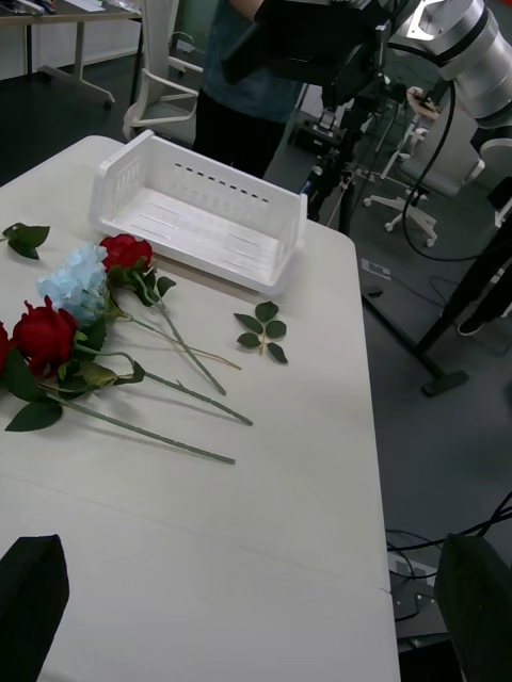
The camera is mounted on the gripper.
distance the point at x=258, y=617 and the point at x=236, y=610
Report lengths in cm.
2 cm
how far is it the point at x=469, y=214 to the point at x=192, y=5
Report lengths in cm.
407 cm
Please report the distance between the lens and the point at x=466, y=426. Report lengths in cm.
203 cm
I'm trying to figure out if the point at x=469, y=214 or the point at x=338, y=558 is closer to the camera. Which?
the point at x=338, y=558
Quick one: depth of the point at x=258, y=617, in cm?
40 cm
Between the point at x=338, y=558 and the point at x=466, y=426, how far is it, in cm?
182 cm
